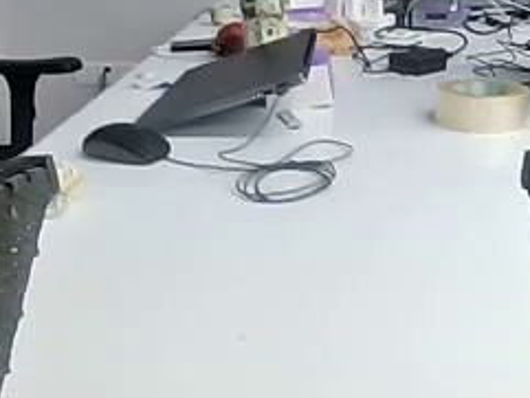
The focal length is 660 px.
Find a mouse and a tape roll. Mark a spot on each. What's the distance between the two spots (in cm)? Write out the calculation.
Mouse: pixel (122, 141), depth: about 73.8 cm
Tape roll: pixel (478, 104), depth: about 78.8 cm
Offset across the image: about 41.3 cm
Depth offset = 78.8 - 73.8 = 5.0 cm
Total distance = sqrt(offset across the image^2 + depth offset^2) = sqrt(41.3^2 + 5.0^2) = 41.6 cm
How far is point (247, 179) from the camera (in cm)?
68.0
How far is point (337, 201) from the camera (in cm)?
63.0
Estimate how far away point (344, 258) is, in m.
0.53
